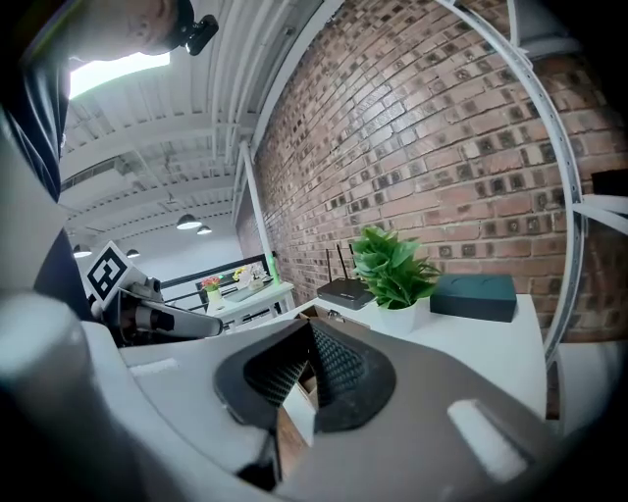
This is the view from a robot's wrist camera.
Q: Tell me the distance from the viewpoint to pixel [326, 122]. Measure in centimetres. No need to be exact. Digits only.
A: 67
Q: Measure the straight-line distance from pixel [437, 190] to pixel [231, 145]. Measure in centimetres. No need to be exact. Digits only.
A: 230
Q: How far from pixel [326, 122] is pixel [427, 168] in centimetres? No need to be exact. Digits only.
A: 60
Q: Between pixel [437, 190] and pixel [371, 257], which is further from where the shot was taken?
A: pixel [437, 190]
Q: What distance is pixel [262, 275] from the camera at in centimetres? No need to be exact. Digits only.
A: 108
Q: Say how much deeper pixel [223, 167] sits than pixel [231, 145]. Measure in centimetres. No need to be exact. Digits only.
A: 70
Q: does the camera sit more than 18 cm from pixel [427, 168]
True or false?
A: true
